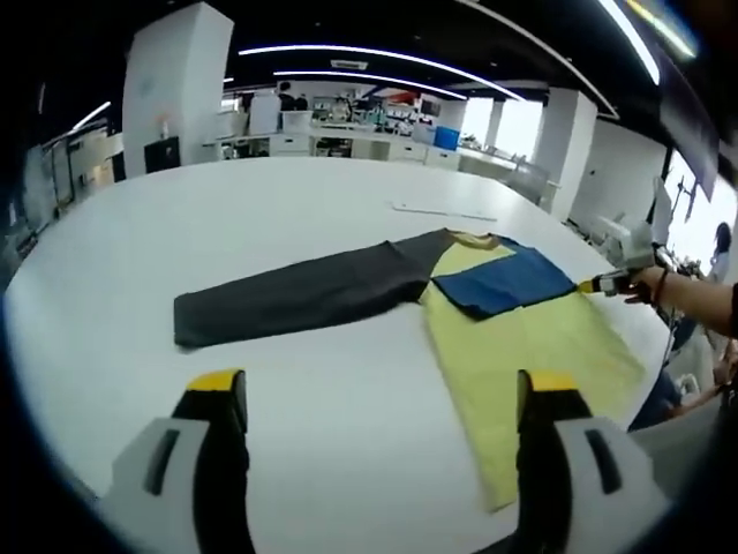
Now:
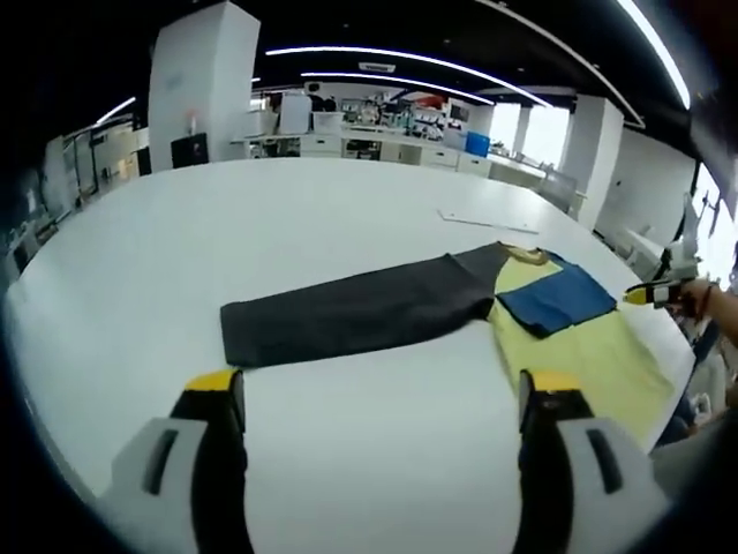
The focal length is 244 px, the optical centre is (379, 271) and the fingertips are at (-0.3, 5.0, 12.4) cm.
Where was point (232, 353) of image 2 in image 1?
[180, 336]
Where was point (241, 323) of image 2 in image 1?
[190, 311]
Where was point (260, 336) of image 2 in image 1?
[205, 321]
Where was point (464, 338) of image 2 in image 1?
[393, 320]
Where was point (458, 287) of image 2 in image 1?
[392, 272]
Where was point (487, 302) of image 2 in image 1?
[419, 285]
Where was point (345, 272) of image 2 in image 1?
[286, 262]
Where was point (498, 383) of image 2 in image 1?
[425, 362]
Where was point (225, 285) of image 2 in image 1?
[181, 279]
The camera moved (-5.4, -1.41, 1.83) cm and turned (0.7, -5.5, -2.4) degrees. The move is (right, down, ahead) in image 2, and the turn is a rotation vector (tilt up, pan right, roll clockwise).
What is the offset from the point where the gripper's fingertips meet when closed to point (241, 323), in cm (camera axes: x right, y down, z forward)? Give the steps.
Match in image 1: (190, 311)
Lens distortion: large, but it mostly cancels out here
Without the rotation = (190, 311) rotated by (-0.7, 5.5, 2.4) degrees = (223, 304)
Parallax in y = 304 − 323 = -19 px
Pixels from centre = 304 − 271 = 33 px
Depth = (focal length × move down − pixels from centre × move ahead) ÷ parallax = (244 × (-1.41) − 33 × 1.83) ÷ (-19) = (-344.04 − 60.39) ÷ (-19) = -404.43 ÷ (-19) = 21.3 cm
Right of the camera ≈ -13.9 cm
Down from the camera ≈ 5.2 cm
From the fingertips = (right, down, depth) − fingertips = (-13.9, 5.2, 21.3) − (-0.3, 5.0, 12.4) = (-13.6, 0.2, 8.9) cm
Between the fingers? no
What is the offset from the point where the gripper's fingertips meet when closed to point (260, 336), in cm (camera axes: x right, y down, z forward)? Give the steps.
Match in image 1: (205, 321)
Lens distortion: too large to triangulate
Depth by eye ≈ 20.9 cm
Right of the camera ≈ -11.5 cm
Down from the camera ≈ 6.2 cm
From the fingertips = (right, down, depth) − fingertips = (-11.5, 6.2, 20.9) − (-0.3, 5.0, 12.4) = (-11.2, 1.2, 8.5) cm
Between the fingers? no
